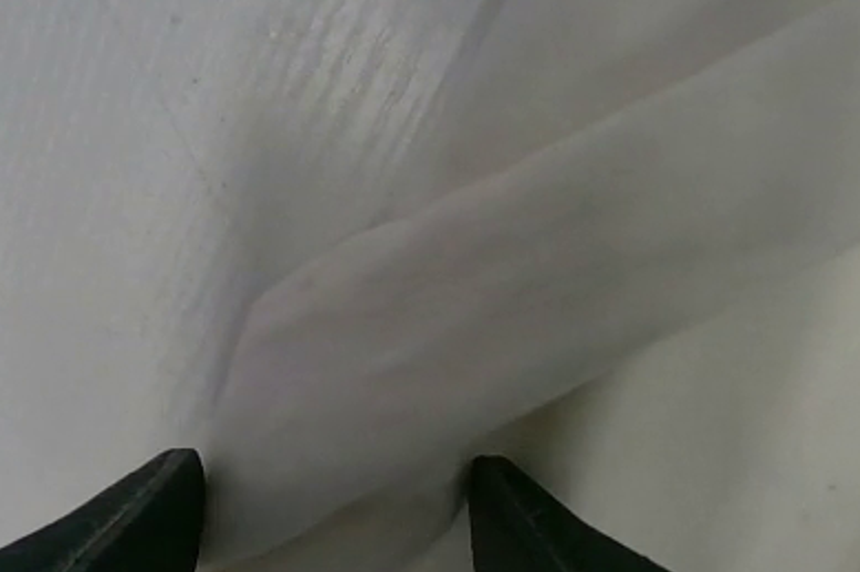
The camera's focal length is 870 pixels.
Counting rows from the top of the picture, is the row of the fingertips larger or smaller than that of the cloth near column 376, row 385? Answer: The row number is larger for the fingertips.
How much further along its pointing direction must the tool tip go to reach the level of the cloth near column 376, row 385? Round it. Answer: 1 centimetre.
